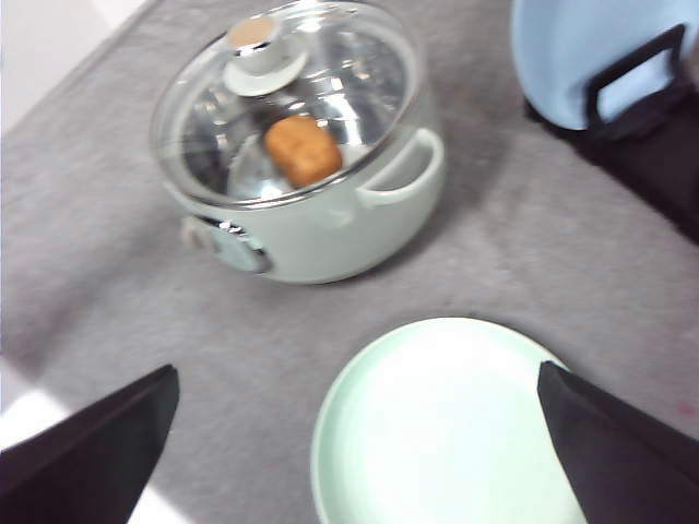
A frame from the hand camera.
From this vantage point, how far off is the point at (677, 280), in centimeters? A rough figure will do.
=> 39 cm
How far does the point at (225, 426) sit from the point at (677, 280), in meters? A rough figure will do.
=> 0.38 m
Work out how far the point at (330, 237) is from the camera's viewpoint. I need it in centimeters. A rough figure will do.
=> 38 cm
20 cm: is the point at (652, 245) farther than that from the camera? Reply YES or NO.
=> YES
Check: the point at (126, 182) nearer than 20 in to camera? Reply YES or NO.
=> NO
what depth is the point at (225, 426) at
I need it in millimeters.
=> 422 mm
